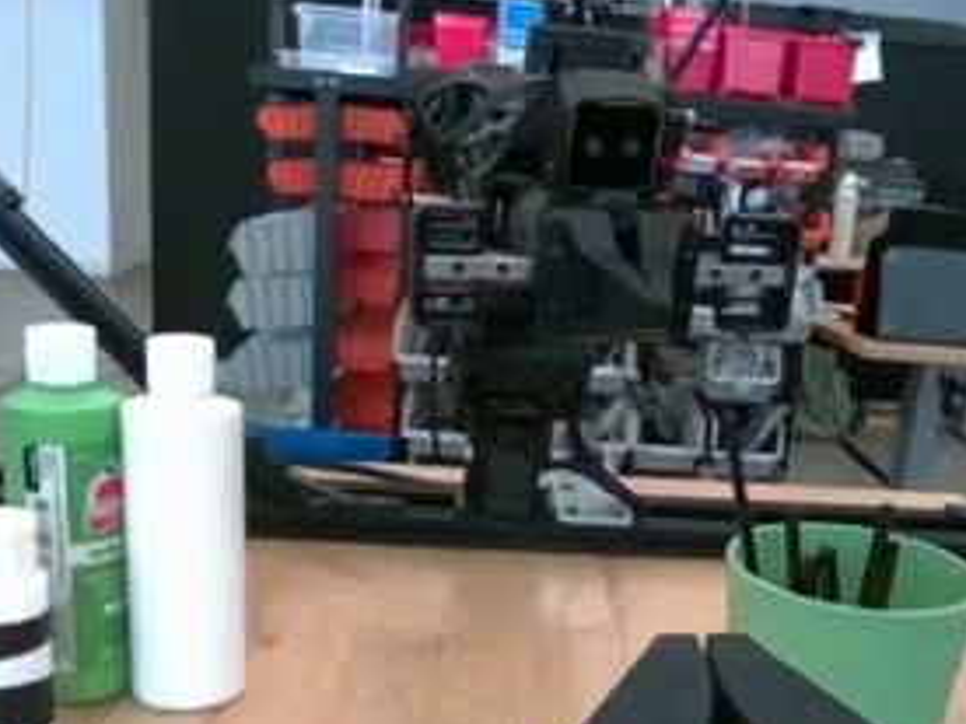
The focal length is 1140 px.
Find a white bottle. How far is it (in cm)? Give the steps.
Location: (190, 522)
Endpoints: (180, 333), (189, 711)
Apparent size = √((189 - 180)² + (711 - 333)²) = 378 px
Actual size ≈ 16.4 cm
Depth = focal length × actual size / apparent size = 1140 × 16.4 / 378 = 49.5 cm
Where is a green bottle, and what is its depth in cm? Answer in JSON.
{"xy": [64, 561], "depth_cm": 47.3}
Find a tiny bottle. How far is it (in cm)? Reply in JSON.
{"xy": [5, 638], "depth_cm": 43.4}
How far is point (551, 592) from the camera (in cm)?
66.7
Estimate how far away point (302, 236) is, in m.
2.570
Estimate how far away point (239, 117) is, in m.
3.572
